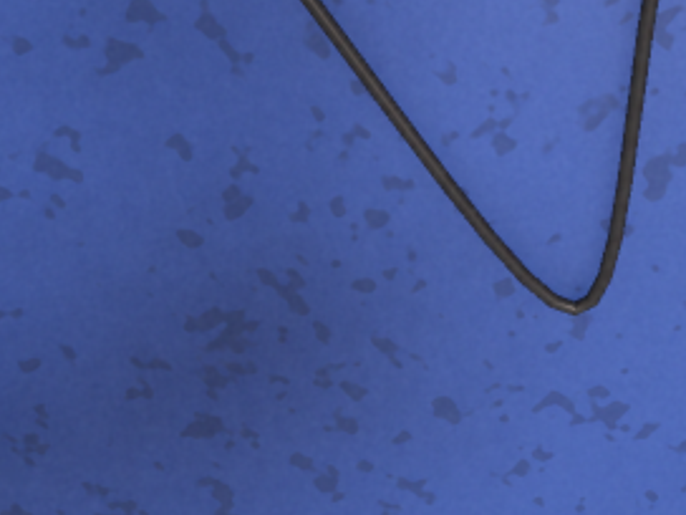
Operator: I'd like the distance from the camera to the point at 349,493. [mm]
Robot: Maybe 343 mm.
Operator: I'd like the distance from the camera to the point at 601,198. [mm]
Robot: Maybe 288 mm.
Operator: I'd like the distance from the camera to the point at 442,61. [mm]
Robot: Maybe 277 mm.
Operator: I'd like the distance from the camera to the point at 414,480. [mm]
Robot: Maybe 339 mm.
